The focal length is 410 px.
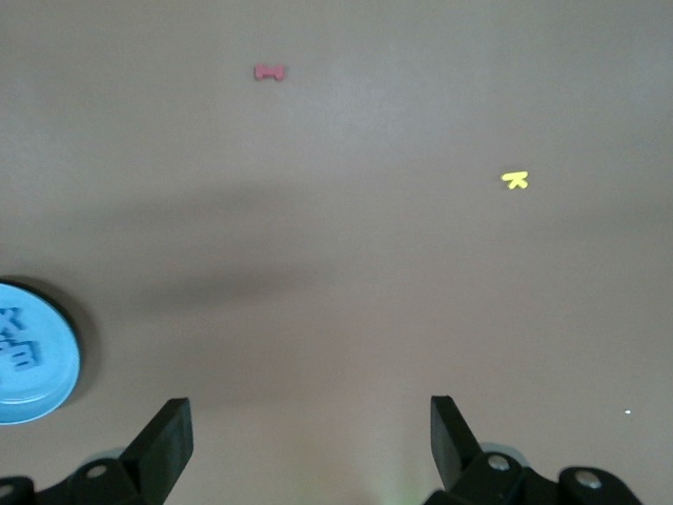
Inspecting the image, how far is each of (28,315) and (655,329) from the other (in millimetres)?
888

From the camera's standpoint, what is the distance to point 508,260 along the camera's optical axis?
0.568m

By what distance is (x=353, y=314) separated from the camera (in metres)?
0.565

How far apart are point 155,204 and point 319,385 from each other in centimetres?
33.2

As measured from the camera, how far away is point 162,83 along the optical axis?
18.48 inches

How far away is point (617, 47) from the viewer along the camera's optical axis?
0.509m

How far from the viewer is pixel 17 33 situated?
1.454 ft

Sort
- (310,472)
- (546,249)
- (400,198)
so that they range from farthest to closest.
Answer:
(310,472), (546,249), (400,198)

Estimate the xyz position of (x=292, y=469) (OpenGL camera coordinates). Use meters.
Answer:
(-0.070, -0.331, -0.620)

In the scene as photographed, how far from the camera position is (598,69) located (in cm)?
51.4

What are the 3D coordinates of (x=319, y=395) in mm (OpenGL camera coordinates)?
(-29, -205, -592)

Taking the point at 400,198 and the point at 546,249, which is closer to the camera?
the point at 400,198

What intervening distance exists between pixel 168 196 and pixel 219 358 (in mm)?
228

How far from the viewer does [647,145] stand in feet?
1.790

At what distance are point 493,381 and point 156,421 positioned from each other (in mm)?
584

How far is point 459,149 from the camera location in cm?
52.3

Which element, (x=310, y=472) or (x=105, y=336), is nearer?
(x=105, y=336)
